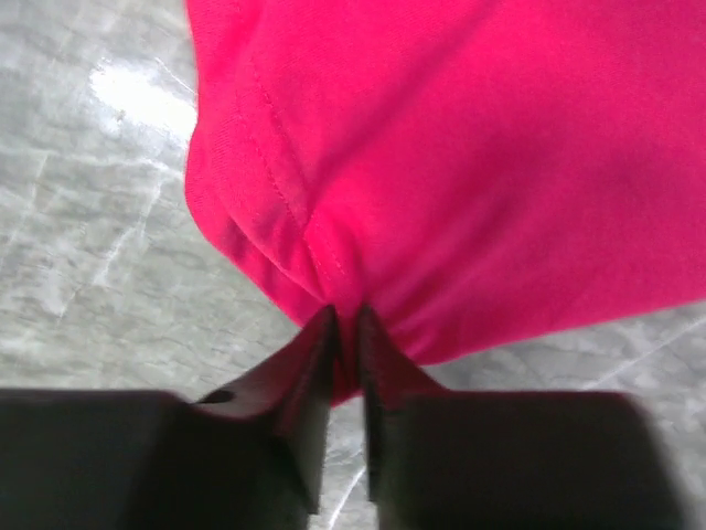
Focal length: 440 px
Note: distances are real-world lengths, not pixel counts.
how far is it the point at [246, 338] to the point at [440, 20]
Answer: 11.8 cm
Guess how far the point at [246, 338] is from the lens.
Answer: 15.6 cm
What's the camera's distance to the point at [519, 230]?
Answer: 13.0 cm
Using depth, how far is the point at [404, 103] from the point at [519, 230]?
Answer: 5.0 cm
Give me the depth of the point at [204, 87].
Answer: 11.8 cm
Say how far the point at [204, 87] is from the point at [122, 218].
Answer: 5.1 cm
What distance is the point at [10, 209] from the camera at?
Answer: 13.6 cm
